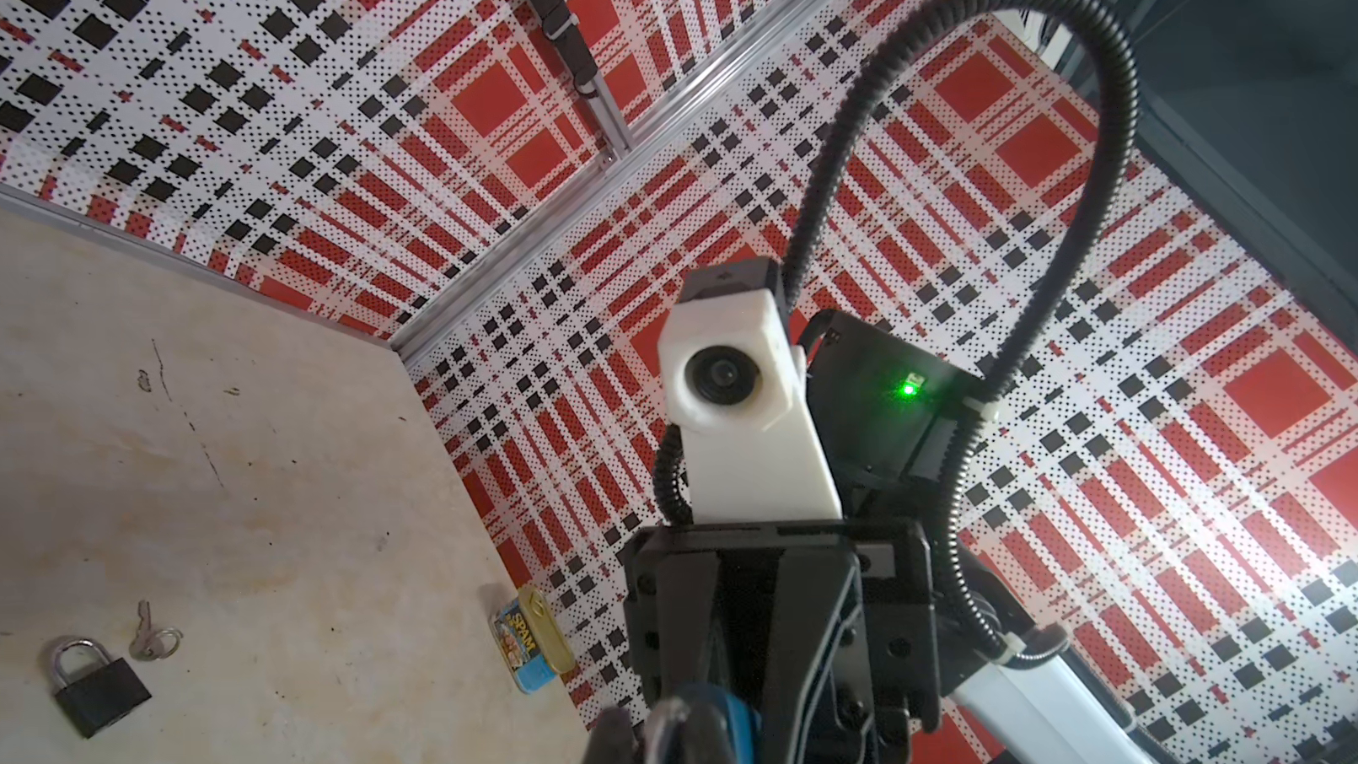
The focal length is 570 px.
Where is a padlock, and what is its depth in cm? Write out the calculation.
Position in the image: (108, 692)
Edge pixels: (62, 641), (118, 719)
Size in pixels = √((118 - 62)² + (719 - 641)²) = 96 px
True size ≈ 5.5 cm
Depth = focal length × true size / size in pixels = 570 × 5.5 / 96 = 32.7 cm
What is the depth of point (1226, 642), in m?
0.601
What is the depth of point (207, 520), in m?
0.437
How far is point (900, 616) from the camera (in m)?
0.175
